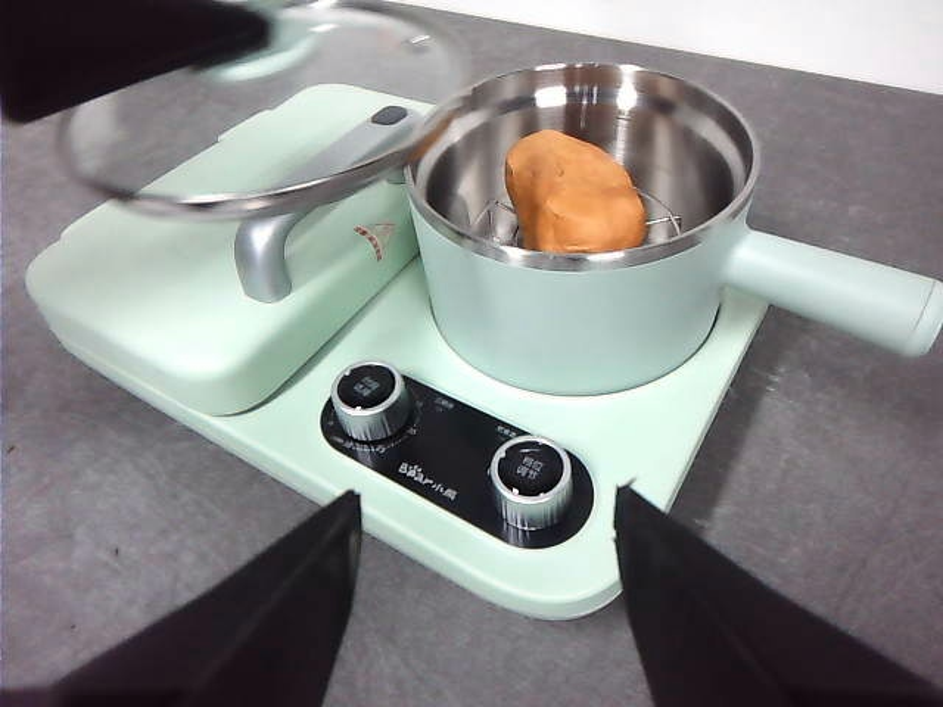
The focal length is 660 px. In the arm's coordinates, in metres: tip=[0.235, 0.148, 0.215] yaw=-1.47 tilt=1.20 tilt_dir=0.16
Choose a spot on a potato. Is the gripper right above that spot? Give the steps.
Potato: pixel (573, 193)
Spot straight below the gripper: below the image
Gap right in the image ≈ 0.032 m
Gap up in the image ≈ 0.188 m
Image right, in the arm's axes = (cos(yaw), sin(yaw)) = (cos(-1.47), sin(-1.47)) = (0.101, -0.995)
Image up, in the arm's axes = (-sin(yaw), cos(yaw)) = (0.995, 0.101)
Move = gap right × image right + gap up × image up = 0.032 × (0.101, -0.995) + 0.188 × (0.995, 0.101) = (0.190, -0.013) m
Target = tip + move = (0.235, 0.148) + (0.190, -0.013) = (0.425, 0.135) m
Length of the move = √(0.190² + (-0.013)²) = 0.190 m
Lined up (within 0.02 m)? 0.190 ≥ 0.02, so no
